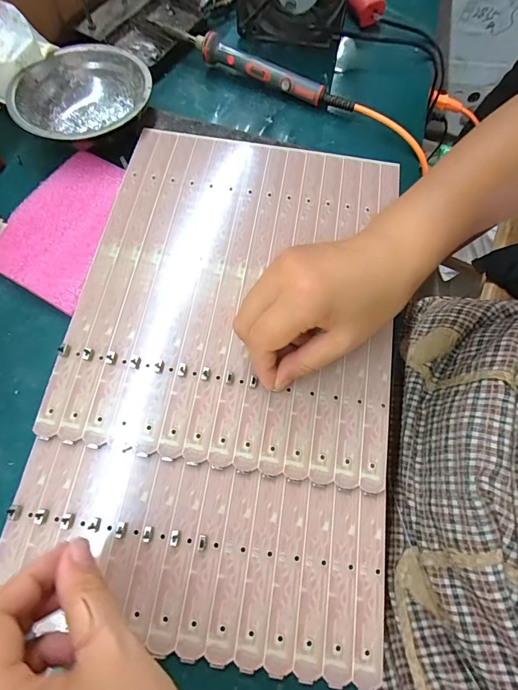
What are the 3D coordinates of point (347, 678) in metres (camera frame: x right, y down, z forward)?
(0.051, 0.192, 0.212)

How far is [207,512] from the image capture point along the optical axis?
0.24 metres

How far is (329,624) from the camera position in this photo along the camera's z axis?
22.2 centimetres

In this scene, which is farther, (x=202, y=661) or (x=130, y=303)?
(x=130, y=303)

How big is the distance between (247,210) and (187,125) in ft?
0.39

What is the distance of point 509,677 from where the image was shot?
263 millimetres

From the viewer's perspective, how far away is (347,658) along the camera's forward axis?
0.705ft

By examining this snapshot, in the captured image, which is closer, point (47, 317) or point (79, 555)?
point (79, 555)

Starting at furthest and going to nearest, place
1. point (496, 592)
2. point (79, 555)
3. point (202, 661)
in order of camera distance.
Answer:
point (496, 592) → point (202, 661) → point (79, 555)

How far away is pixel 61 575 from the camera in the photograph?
17.4 cm

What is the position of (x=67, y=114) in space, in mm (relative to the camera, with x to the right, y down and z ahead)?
(-199, -238, 382)

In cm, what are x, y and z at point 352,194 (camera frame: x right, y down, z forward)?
(8.2, -13.2, 32.4)

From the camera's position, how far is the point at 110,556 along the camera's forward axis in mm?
229

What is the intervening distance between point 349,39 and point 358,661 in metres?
0.56

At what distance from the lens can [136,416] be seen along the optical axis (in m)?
0.26

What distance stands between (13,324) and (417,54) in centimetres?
50.9

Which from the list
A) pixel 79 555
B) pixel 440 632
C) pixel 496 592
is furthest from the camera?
pixel 440 632

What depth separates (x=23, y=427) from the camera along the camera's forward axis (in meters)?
0.26

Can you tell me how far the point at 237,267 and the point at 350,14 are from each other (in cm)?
40.0

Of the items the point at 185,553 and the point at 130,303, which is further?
the point at 130,303

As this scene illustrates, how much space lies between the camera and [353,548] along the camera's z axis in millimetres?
237

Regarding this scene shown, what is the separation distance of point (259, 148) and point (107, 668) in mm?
371

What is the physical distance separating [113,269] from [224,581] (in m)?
0.23
